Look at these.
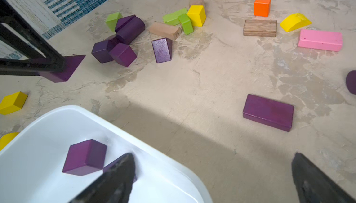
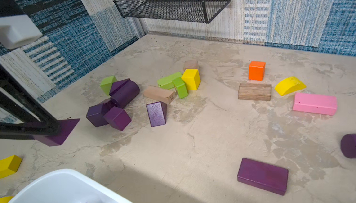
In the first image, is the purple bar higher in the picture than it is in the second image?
Yes.
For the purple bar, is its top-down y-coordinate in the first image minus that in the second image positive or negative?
Negative.
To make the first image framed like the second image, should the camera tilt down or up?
Up.
